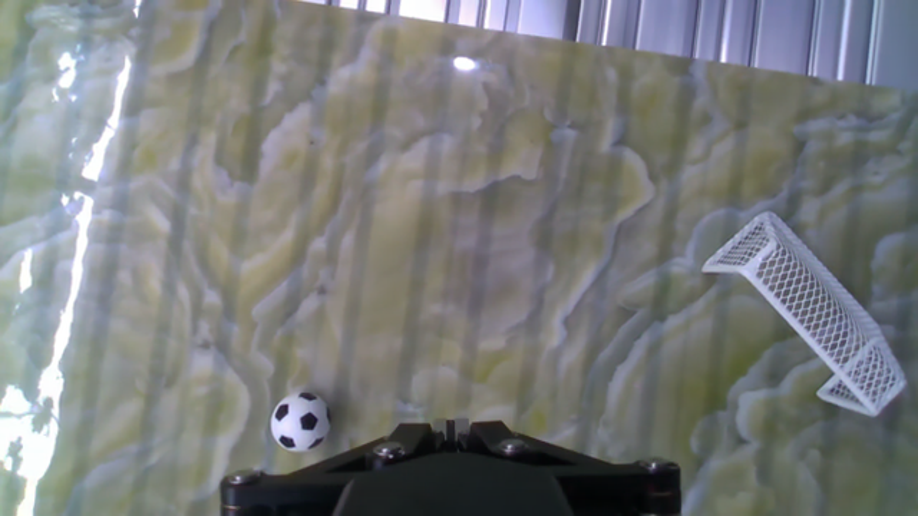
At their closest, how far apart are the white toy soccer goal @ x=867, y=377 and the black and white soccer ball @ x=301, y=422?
0.248 metres.
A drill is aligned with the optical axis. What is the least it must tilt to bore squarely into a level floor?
2°.
